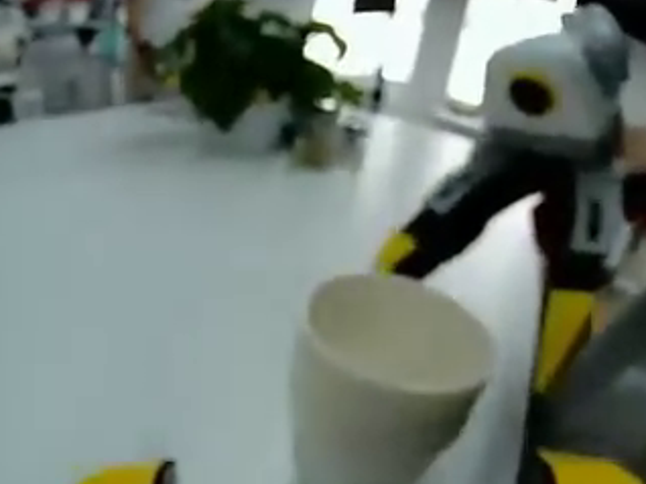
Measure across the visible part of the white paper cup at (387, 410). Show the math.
Real size: about 6.2 cm
Endpoints: (292, 363), (450, 442)
Size in the image = sqrt((450 - 292)^2 + (442 - 363)^2) = 177 px
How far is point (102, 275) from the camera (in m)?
0.339
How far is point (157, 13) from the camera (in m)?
1.122
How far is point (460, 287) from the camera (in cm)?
45.4
